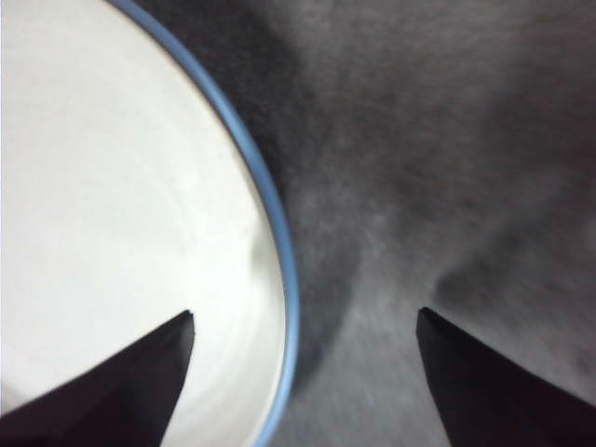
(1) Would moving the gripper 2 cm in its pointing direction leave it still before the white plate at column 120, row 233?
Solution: Yes
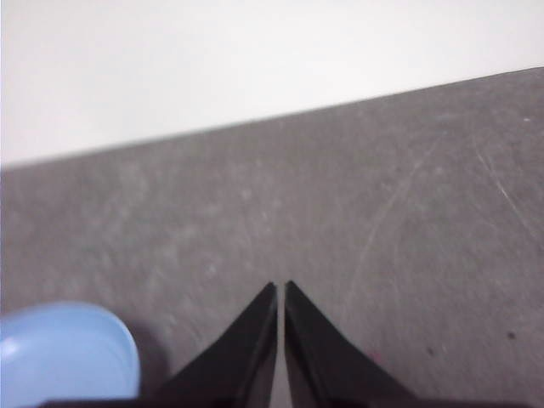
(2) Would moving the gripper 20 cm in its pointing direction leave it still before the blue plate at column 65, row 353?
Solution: No
